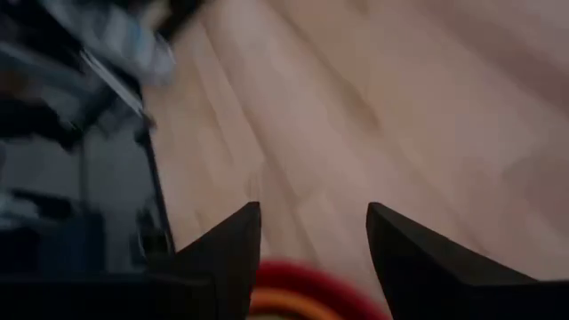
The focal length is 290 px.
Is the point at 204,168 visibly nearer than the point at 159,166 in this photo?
Yes

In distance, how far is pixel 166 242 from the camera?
0.447 metres

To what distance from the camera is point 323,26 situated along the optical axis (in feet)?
1.329

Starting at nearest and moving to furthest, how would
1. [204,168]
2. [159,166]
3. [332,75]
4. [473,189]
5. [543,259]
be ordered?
[543,259] → [473,189] → [332,75] → [204,168] → [159,166]

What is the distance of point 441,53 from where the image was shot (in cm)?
30.1

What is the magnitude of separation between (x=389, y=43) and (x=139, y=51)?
443 mm

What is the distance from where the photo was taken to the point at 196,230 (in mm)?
422

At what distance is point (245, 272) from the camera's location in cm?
7.6

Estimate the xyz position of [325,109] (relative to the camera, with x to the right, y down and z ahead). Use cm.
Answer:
(5.0, -6.5, 36.1)

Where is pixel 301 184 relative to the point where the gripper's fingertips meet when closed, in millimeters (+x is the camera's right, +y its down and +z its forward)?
(9, 9, 239)

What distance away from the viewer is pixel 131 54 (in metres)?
0.516

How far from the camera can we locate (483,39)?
28.3 centimetres

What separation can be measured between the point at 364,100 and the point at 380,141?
0.057m

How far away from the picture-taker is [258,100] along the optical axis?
432mm

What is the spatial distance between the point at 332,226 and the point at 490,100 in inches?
7.62

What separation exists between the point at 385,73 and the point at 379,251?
0.936 ft

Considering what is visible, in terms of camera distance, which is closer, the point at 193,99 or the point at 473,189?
the point at 473,189

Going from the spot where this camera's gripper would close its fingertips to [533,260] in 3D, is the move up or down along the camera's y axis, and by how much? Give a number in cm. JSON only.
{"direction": "down", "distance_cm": 5.7}

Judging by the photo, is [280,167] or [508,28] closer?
[508,28]

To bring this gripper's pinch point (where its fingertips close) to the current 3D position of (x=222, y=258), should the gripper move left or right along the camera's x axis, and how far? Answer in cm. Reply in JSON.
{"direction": "left", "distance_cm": 2.4}

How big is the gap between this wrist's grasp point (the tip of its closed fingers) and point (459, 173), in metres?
0.211

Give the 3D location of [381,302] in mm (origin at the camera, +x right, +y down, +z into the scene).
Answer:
(89, 130, 264)

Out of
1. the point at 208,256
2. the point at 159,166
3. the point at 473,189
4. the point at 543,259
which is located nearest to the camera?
the point at 208,256

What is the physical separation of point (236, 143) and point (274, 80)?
4.28 inches

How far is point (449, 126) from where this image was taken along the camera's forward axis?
27.7 cm

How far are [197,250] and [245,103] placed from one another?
39.6 cm

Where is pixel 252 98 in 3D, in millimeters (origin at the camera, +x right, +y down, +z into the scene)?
(-50, -96, 440)
